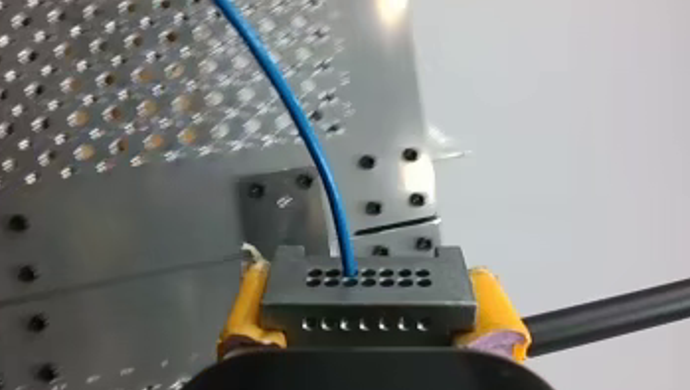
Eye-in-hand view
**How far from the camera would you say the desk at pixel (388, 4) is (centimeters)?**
Approx. 38.7 centimetres

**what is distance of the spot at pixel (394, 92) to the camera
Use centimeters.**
Approx. 38.9 centimetres

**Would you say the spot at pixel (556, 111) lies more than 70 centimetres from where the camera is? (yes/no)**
No

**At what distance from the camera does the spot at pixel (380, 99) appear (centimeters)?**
Approx. 38.8 centimetres

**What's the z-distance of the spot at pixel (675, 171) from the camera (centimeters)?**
Approx. 45.3 centimetres

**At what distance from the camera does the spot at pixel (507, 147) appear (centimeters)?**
Approx. 42.9 centimetres

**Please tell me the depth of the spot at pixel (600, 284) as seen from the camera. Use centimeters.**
Approx. 45.7 centimetres

